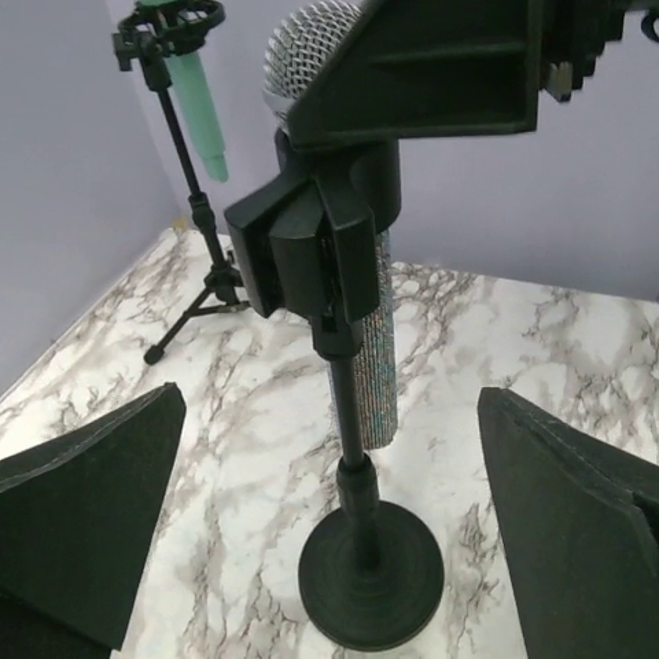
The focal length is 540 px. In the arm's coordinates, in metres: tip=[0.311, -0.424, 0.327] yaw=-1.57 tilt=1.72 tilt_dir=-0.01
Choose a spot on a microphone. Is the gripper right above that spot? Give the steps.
Microphone: at (305, 40)
Going straight down, the gripper lands: below the picture
Error right in the picture ~ -0.005 m
Error up in the picture ~ 0.107 m
Picture right, in the arm's axes = (cos(yaw), sin(yaw)) = (cos(-1.57), sin(-1.57)) = (0.001, -1.000)
Picture up, in the arm's axes = (-sin(yaw), cos(yaw)) = (1.000, 0.001)
Move = error right * picture right + error up * picture up = -0.005 * (0.001, -1.000) + 0.107 * (1.000, 0.001) = (0.107, 0.005) m
Goal = tip + move = (0.311, -0.424) + (0.107, 0.005) = (0.418, -0.419) m
Length of the move = sqrt(0.107**2 + 0.005**2) = 0.107 m
Lined up (within 0.02 m)? 0.107 >= 0.02, so no
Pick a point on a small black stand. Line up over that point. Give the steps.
Small black stand: at (175, 28)
Going straight down, the gripper lands: below the picture
Error right in the picture ~ -0.149 m
Error up in the picture ~ 0.416 m
Picture right, in the arm's axes = (cos(yaw), sin(yaw)) = (cos(-1.57), sin(-1.57)) = (0.001, -1.000)
Picture up, in the arm's axes = (-sin(yaw), cos(yaw)) = (1.000, 0.001)
Move = error right * picture right + error up * picture up = -0.149 * (0.001, -1.000) + 0.416 * (1.000, 0.001) = (0.416, 0.149) m
Goal = tip + move = (0.311, -0.424) + (0.416, 0.149) = (0.727, -0.275) m
Length of the move = sqrt(0.416**2 + 0.149**2) = 0.442 m
Lined up already (within 0.02 m)? 0.442 >= 0.02, so no
